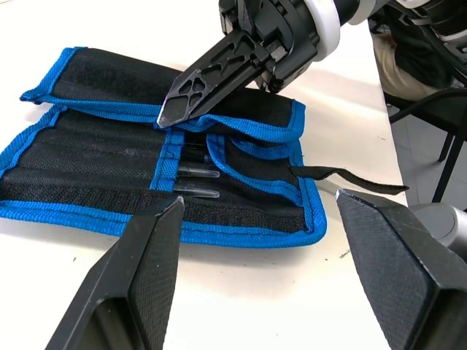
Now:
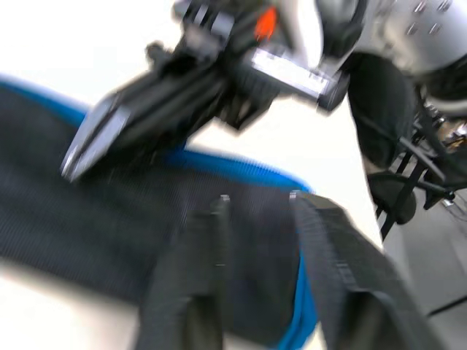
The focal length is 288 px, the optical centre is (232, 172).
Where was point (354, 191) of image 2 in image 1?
[359, 86]
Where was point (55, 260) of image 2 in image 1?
[147, 123]
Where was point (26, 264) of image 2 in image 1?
[134, 128]
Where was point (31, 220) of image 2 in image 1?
[130, 108]
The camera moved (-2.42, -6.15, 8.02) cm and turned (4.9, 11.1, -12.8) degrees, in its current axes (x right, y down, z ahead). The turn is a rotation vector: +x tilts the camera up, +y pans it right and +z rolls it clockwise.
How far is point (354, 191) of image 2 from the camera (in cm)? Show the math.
Match in image 1: (359, 86)
Lens distortion: small
With the camera's turn undone = (359, 86) rotated by (-4.9, -11.1, 12.8) degrees = (307, 138)
Shift in y = 138 - 191 = -53 px
Pixels from centre = 138 - 172 = -34 px
Depth = (focal length × move down - pixels from centre × move ahead) / shift = (288 × (-6.15) - (-34) × 8.02) / (-53) = (-1771.2 - (-272.68)) / (-53) = -1498.52 / (-53) = 28.3 cm
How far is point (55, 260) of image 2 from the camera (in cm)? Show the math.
Match in image 1: (147, 123)
Lens distortion: small
With the camera's turn undone = (147, 123) rotated by (-4.9, -11.1, 12.8) degrees = (96, 120)
Shift in y = 120 - 260 = -140 px
Pixels from centre = 120 - 172 = -52 px
Depth = (focal length × move down - pixels from centre × move ahead) / shift = (288 × (-6.15) - (-52) × 8.02) / (-140) = (-1771.2 - (-417.04)) / (-140) = -1354.16 / (-140) = 9.7 cm
